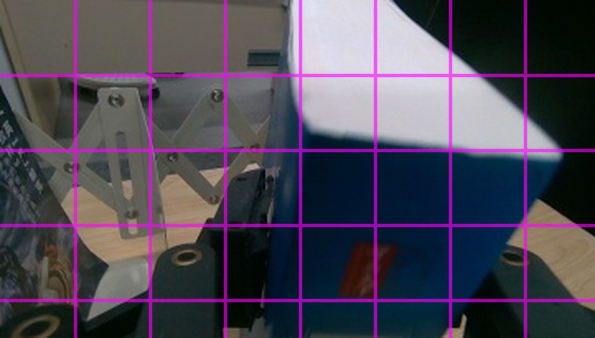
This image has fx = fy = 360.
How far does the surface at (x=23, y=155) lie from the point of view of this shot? 209 mm.
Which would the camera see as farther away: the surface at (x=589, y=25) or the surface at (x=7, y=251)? The surface at (x=589, y=25).
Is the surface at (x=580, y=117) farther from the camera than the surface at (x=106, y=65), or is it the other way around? The surface at (x=106, y=65).
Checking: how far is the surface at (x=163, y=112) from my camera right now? 1774 mm.
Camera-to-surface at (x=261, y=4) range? 1362 mm.
